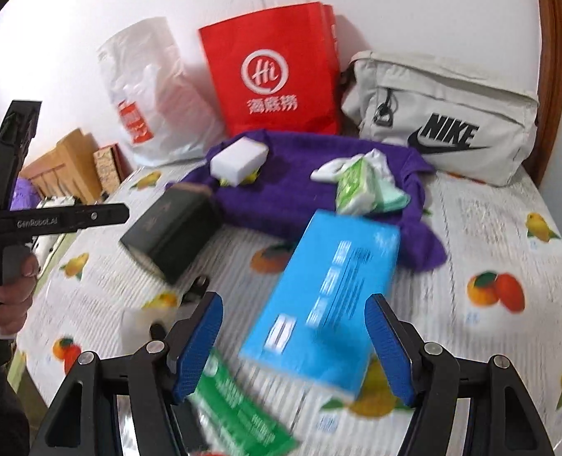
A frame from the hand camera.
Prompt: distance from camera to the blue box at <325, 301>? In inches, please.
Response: 7.0 in

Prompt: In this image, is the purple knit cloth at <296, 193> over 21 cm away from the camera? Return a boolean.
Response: true

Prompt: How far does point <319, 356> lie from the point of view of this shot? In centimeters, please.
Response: 15.3 cm

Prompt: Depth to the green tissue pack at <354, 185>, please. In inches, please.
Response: 11.2 in

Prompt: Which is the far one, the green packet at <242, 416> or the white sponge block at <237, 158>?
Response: the white sponge block

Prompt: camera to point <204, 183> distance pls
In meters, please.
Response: 0.400 m

